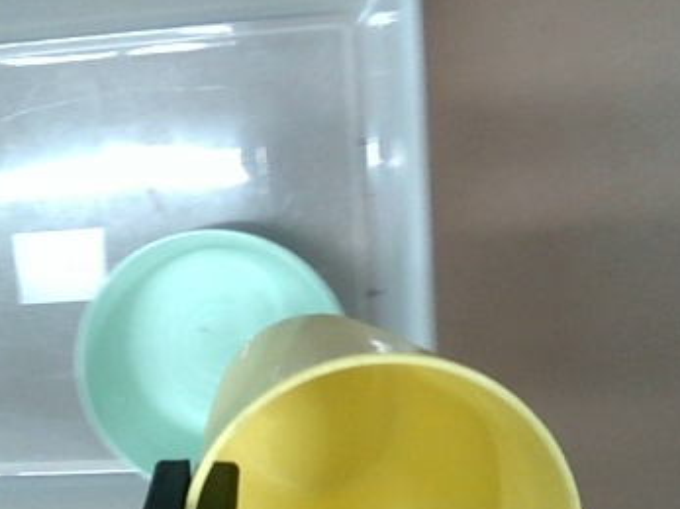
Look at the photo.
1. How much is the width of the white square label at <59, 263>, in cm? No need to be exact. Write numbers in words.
Four centimetres
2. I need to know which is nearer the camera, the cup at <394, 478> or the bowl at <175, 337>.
The cup
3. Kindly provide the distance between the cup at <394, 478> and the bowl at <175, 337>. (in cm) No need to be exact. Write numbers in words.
Seventeen centimetres
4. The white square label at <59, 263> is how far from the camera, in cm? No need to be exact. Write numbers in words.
Thirty-eight centimetres
